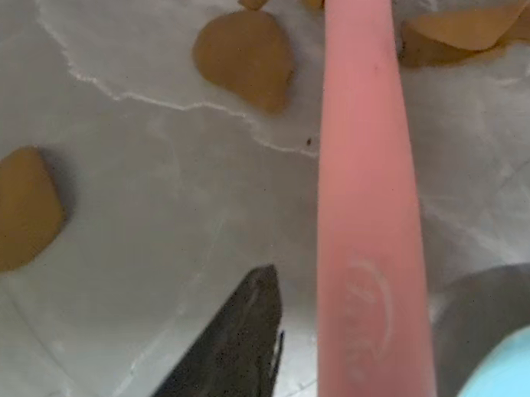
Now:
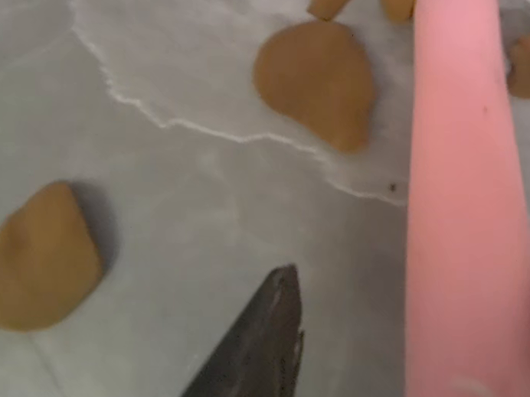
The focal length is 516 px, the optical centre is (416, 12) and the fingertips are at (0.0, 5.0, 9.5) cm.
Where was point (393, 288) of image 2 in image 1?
[308, 224]
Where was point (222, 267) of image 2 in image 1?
[167, 212]
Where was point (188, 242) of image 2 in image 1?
[137, 193]
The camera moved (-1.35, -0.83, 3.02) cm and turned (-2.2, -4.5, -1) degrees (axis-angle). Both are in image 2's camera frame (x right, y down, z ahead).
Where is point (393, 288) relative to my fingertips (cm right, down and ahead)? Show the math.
Same point in image 1: (308, 224)
Lens distortion: small
Without the rotation = (308, 224) rotated by (2.2, 4.5, 1) degrees = (348, 197)
Disparity in y = 197 - 288 = -91 px
Pixels from centre = 197 - 12 = 185 px
Depth = (focal length · move down - pixels from centre · move ahead) / disparity = (516 · (-0.83) - 185 · 3.02) / (-91) = (-428.28 - 558.7) / (-91) = -986.98 / (-91) = 10.8 cm
Right of the camera ≈ -0.5 cm
Down from the camera ≈ 5.4 cm
Offset = (right, down, depth) - fingertips = (-0.5, 5.4, 10.8) - (0.0, 5.0, 9.5) = (-0.5, 0.4, 1.3) cm
Between the fingers? maybe
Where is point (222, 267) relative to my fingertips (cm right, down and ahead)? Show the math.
Same point in image 1: (167, 212)
Lens distortion: small
Without the rotation = (167, 212) rotated by (2.2, 4.5, 1) degrees = (215, 179)
Disparity in y = 179 - 267 = -88 px
Pixels from centre = 179 - 12 = 167 px
Depth = (focal length · move down - pixels from centre · move ahead) / disparity = (516 · (-0.83) - 167 · 3.02) / (-88) = (-428.28 - 504.34) / (-88) = -932.62 / (-88) = 10.6 cm
Right of the camera ≈ -4.0 cm
Down from the camera ≈ 4.9 cm
Offset = (right, down, depth) - fingertips = (-4.0, 4.9, 10.6) - (0.0, 5.0, 9.5) = (-4.0, -0.1, 1.1) cm
Between the fingers? maybe
